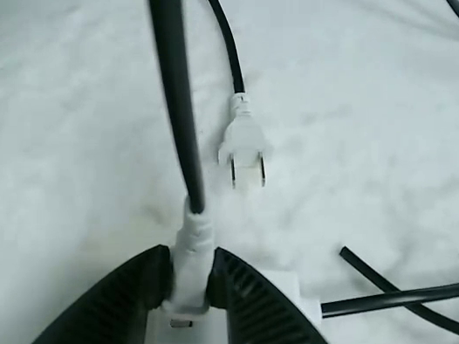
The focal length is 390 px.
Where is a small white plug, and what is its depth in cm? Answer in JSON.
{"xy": [244, 147], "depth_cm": 17.2}
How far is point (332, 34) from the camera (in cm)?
22.1
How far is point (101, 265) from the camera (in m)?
0.158
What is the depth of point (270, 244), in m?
0.164
